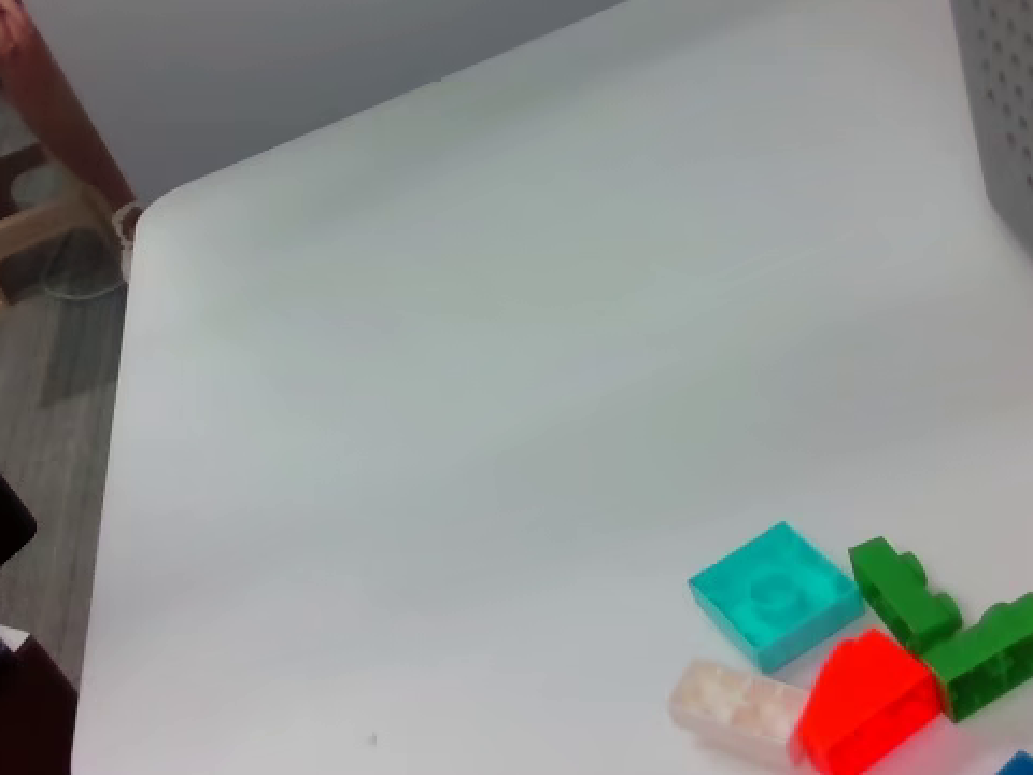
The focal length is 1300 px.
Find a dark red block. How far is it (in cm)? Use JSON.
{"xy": [874, 698], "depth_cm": 29.7}
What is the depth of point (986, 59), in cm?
38.0
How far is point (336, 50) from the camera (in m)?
0.77
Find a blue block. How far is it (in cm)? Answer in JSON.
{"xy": [773, 593], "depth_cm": 33.5}
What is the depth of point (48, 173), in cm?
258.1
